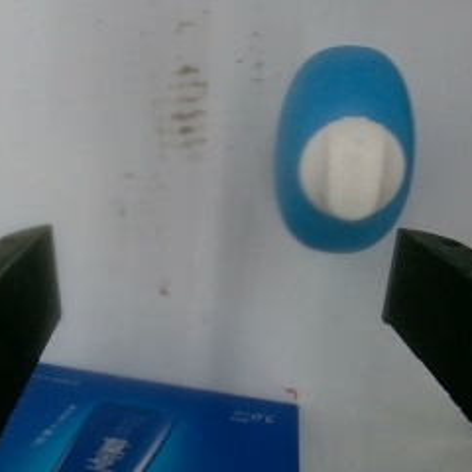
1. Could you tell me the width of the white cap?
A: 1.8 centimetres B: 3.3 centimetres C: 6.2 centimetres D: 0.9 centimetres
B
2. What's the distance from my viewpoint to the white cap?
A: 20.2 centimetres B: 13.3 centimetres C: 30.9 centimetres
B
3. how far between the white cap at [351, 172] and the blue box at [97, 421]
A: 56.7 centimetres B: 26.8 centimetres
B
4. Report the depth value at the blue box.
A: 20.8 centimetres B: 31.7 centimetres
B
